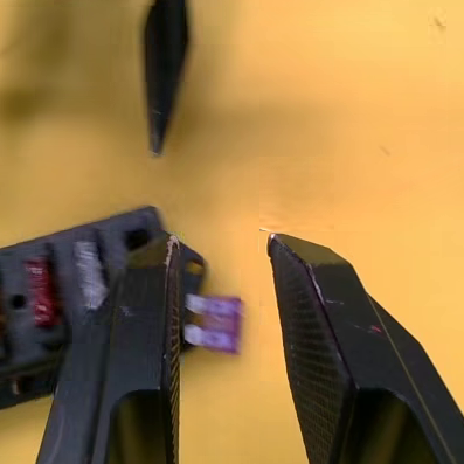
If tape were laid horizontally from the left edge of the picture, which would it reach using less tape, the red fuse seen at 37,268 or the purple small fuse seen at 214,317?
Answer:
the red fuse
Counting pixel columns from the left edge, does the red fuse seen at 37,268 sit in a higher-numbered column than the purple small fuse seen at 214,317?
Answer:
no
